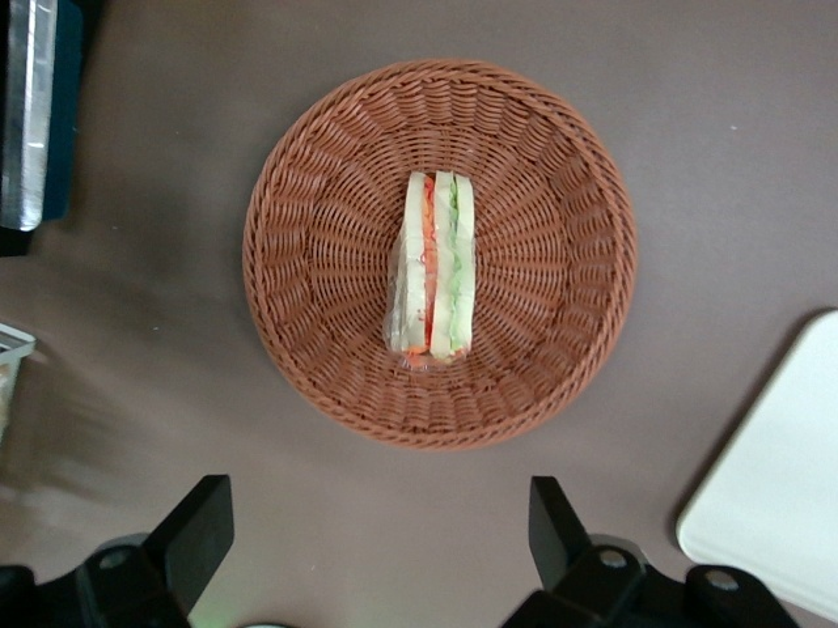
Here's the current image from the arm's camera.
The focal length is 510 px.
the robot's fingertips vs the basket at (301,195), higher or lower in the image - Lower.
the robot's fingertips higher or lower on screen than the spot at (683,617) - Higher.
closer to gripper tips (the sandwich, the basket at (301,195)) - The sandwich.
